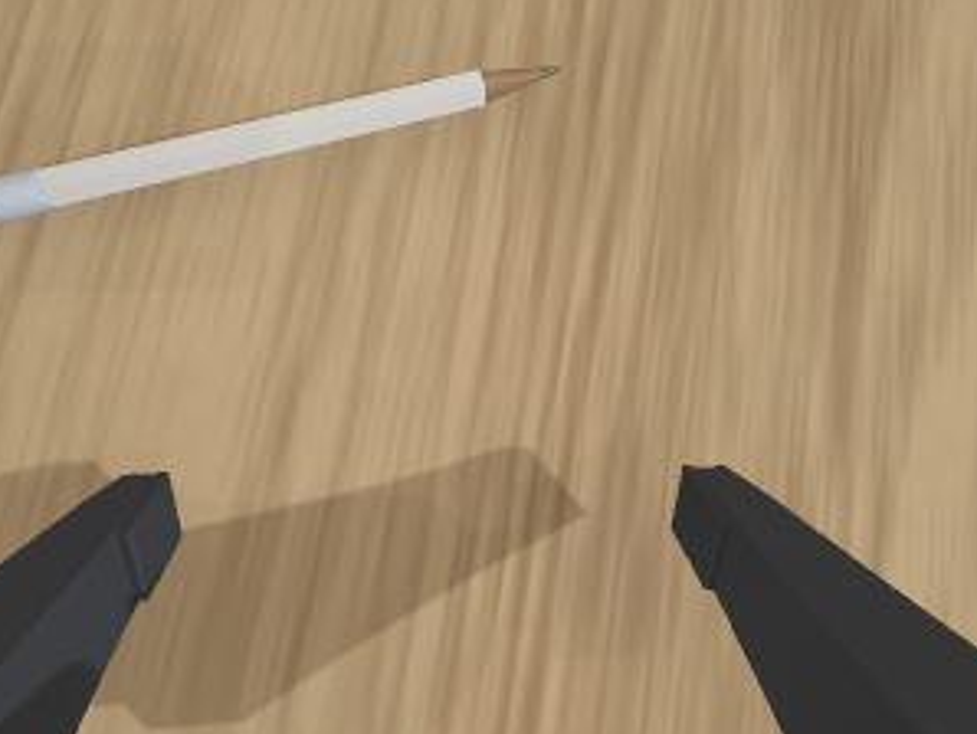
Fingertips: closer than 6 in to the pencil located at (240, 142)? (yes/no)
yes

